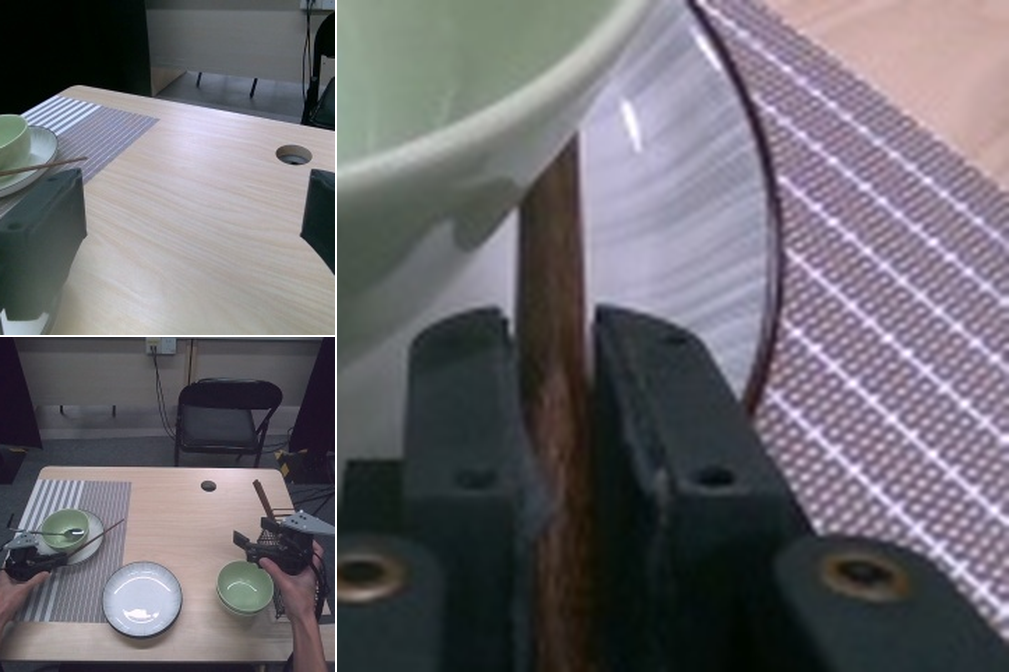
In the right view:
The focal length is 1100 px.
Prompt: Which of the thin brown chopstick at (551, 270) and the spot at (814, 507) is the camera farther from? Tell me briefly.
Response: The spot at (814, 507) is further away.

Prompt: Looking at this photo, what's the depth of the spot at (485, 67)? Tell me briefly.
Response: Somewhere near 13.5 cm.

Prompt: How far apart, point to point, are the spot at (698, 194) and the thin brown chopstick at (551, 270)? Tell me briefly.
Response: The distance is about 6.0 cm.

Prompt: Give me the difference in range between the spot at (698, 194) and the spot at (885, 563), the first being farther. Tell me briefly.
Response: 8.2 cm behind.

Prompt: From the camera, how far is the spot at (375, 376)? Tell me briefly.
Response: Depth: 13.6 cm.

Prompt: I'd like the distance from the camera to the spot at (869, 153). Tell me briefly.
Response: Estimated at 21.3 cm.

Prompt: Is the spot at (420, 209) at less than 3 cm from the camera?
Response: No.

